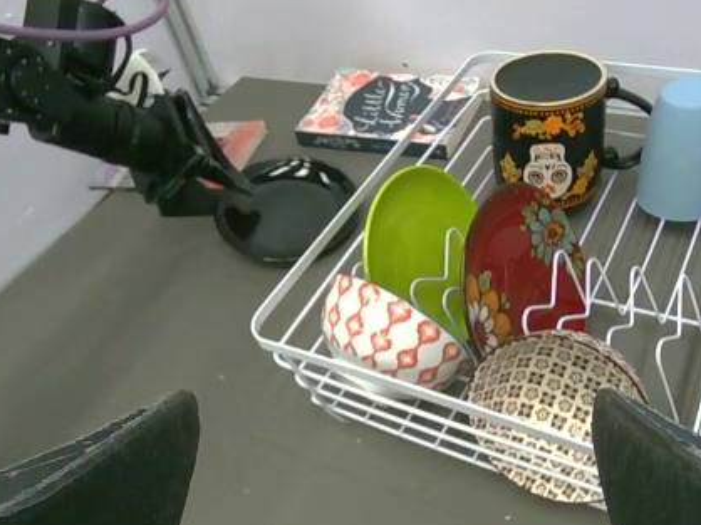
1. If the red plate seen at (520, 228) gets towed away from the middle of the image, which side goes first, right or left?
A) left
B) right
B
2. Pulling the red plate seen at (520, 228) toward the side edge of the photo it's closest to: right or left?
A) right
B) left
A
